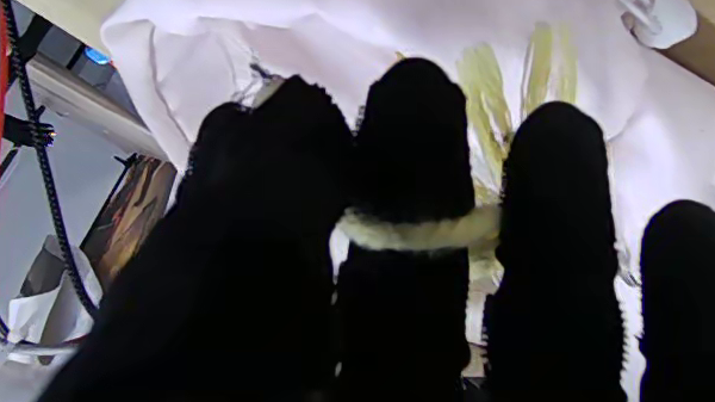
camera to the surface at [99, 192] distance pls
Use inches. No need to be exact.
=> 143 in
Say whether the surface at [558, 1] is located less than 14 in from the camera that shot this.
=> yes
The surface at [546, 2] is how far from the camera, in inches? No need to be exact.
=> 8 in
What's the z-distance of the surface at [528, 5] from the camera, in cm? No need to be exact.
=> 21 cm
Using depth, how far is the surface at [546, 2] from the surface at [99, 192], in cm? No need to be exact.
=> 373 cm
